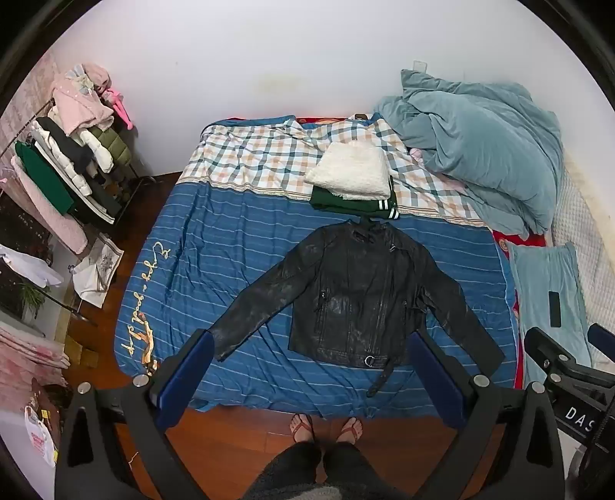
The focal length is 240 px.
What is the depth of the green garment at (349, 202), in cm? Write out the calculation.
Real span ≈ 37.0 cm
Edges: (311, 205), (396, 199)
Span in the image = √((396 - 311)² + (205 - 199)²) = 85 px
Distance from the camera = focal length × real span / span in the image = 240 × 37.0 / 85 = 104.5 cm
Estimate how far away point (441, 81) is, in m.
0.93
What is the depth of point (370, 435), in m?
0.96
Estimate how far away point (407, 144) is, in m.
1.08
